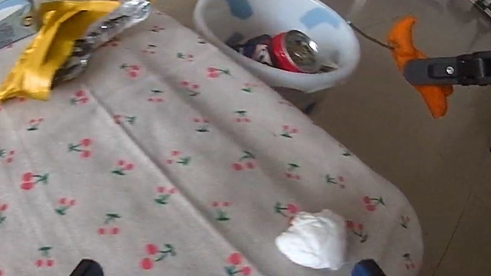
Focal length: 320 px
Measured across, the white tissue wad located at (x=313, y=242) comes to 3.6 centimetres.
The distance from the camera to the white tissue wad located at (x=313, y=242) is 15.3 centimetres.
